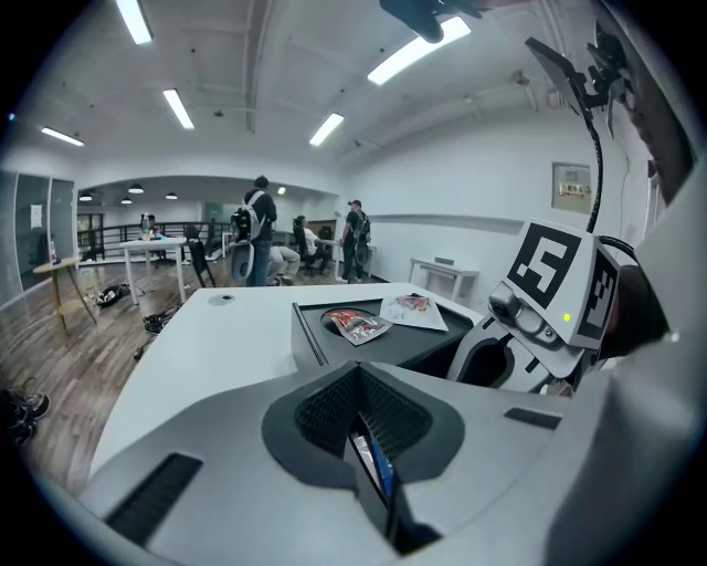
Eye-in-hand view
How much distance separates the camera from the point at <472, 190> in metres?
Looking through the camera, the point at <472, 190> is about 1.83 meters away.

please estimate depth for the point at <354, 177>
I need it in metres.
Seen from the camera, the point at <354, 177> lies at a depth of 4.05 meters.

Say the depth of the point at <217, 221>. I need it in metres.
Relative to the camera, the point at <217, 221> sits at a depth of 3.51 meters.

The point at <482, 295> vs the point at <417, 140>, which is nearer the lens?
Comparing the point at <482, 295> and the point at <417, 140>, the smaller distance from the camera belongs to the point at <482, 295>.

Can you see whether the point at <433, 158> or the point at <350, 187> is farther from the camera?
Between the point at <350, 187> and the point at <433, 158>, the one that lies farther from the camera is the point at <350, 187>.

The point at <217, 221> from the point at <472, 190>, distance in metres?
The point at <472, 190> lies at a distance from the point at <217, 221> of about 5.47 meters.

